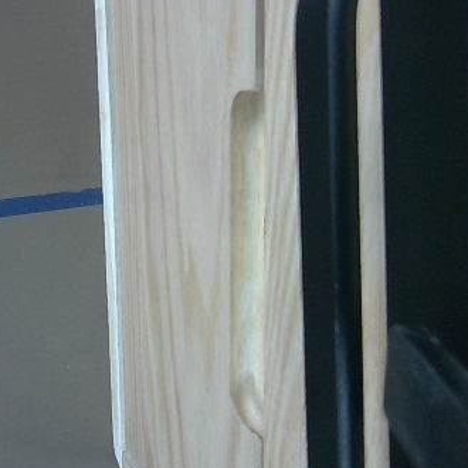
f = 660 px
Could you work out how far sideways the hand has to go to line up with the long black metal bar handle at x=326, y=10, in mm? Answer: My estimate is 27 mm to the right.
